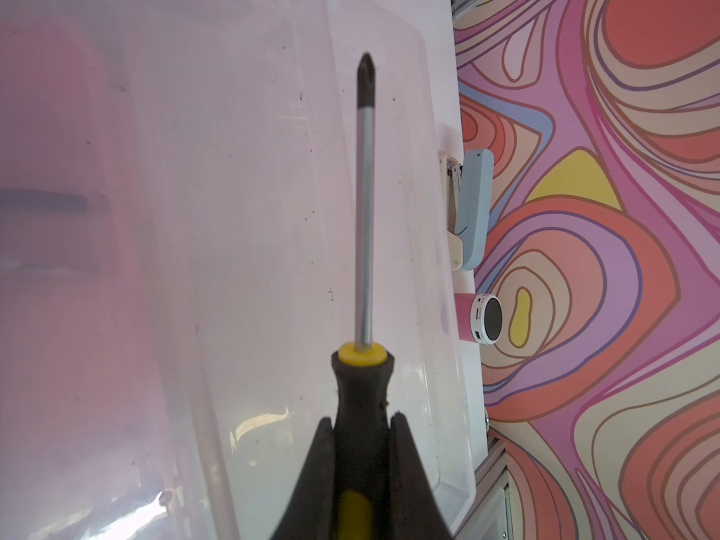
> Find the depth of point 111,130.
178 mm.
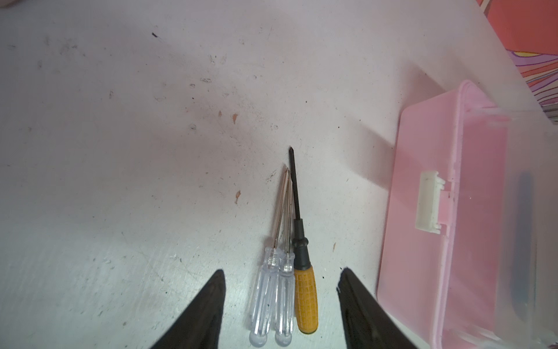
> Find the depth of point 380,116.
252 mm.
